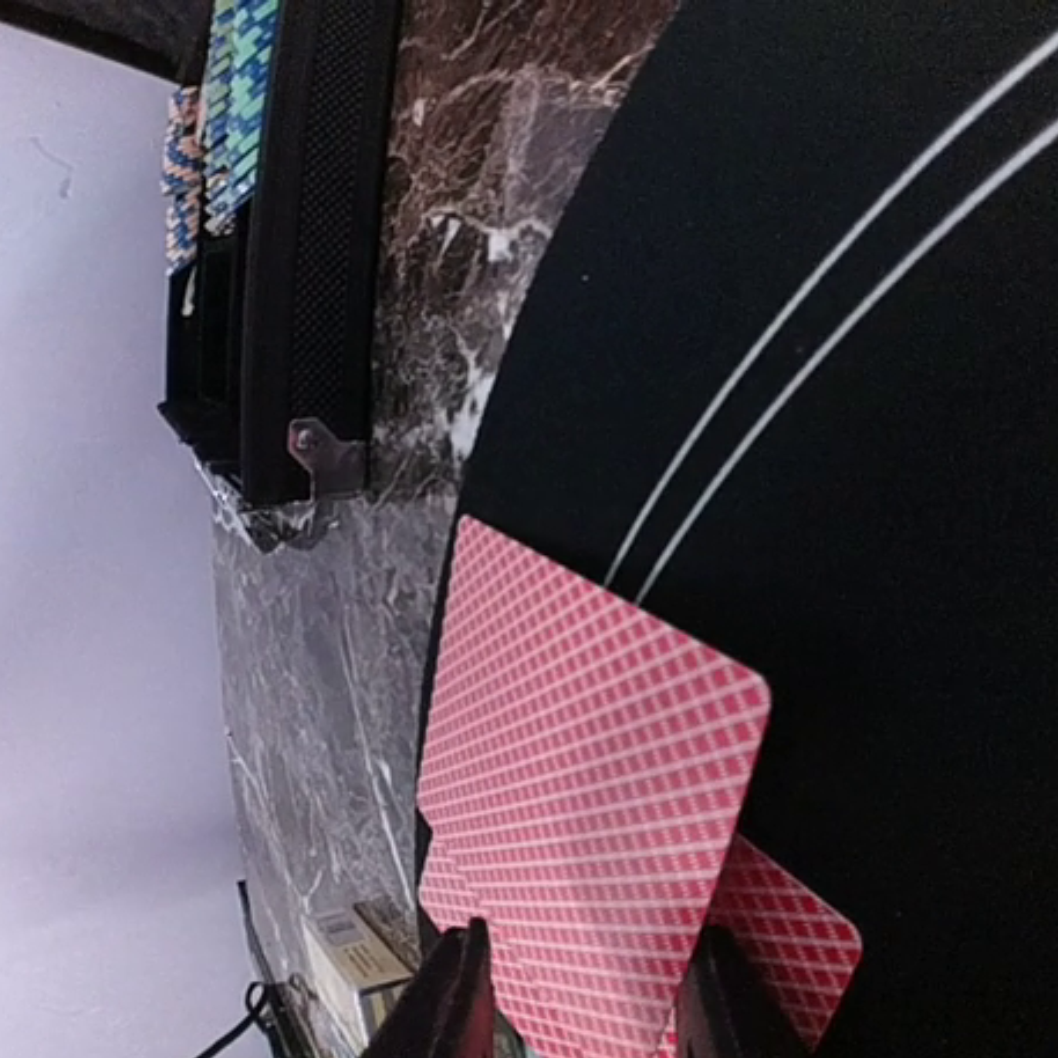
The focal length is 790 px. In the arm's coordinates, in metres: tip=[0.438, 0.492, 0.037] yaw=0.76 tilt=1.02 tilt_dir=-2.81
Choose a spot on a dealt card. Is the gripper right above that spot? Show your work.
Dealt card: at (593, 741)
Going straight down, the gripper lands at: (634, 941)
Error right in the image ~ -0.013 m
Error up in the image ~ 0.026 m
Image right, in the arm's axes = (cos(yaw), sin(yaw)) = (cos(0.76), sin(0.76)) = (0.725, 0.689)
Image up, in the arm's axes = (-sin(yaw), cos(yaw)) = (-0.689, 0.725)
Move = error right * image right + error up * image up = -0.013 * (0.725, 0.689) + 0.026 * (-0.689, 0.725) = (-0.027, 0.010) m
Goal = tip + move = (0.438, 0.492) + (-0.027, 0.010) = (0.411, 0.502) m
Length of the move = sqrt((-0.027)**2 + 0.010**2) = 0.029 m
Lined up (within 0.02 m)? 0.029 >= 0.02, so no
